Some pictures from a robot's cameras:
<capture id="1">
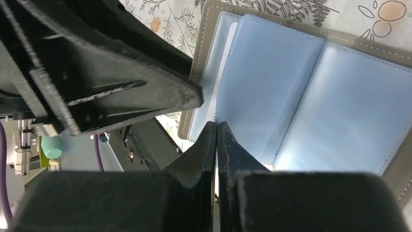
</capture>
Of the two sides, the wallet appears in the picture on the right.
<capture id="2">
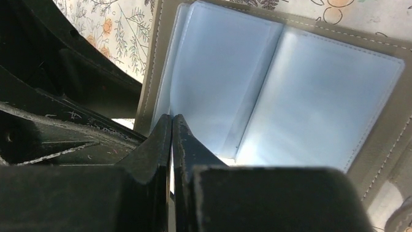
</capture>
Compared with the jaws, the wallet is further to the right in the image.
